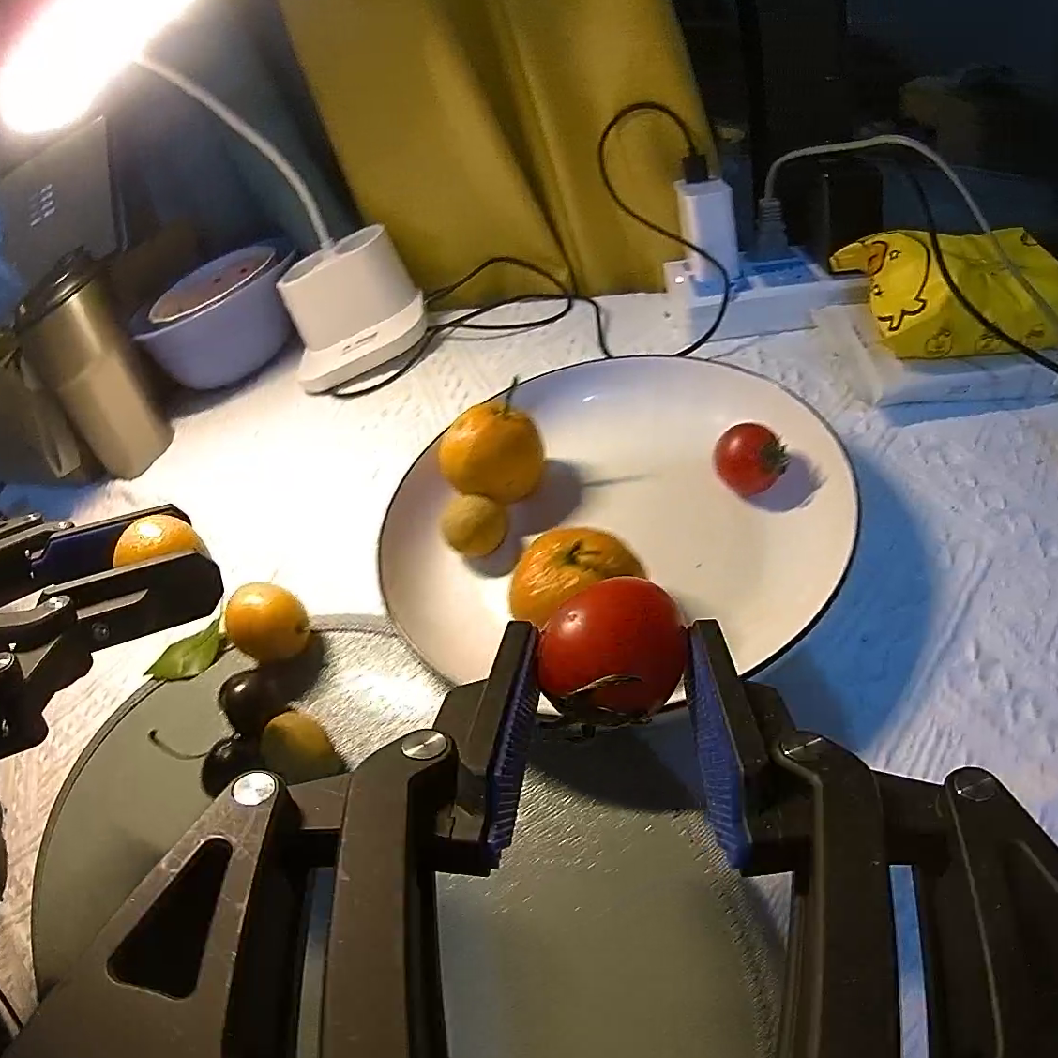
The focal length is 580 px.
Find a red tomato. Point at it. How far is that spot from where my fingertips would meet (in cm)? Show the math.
Where the fingertips would meet: at (615, 644), depth: about 12.9 cm
Red tomato: at (612, 657), depth: about 10.6 cm
Forward = object depth - fingertip depth = 10.6 - 12.9 = -2.3 cm
Right of the fingertips: about -0.1 cm
Down from the fingertips: about -0.4 cm
Straight-line distance = sqrt(forward^2 + right^2 + down^2) = sqrt((-2.3)^2 + (-0.1)^2 + (-0.4)^2) = 2.3 cm
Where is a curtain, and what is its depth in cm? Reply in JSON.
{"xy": [468, 78], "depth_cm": 27.3}
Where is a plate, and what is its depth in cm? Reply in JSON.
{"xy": [805, 565], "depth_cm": 18.9}
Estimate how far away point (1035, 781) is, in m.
0.124
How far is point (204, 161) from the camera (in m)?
0.367
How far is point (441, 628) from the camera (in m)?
0.193
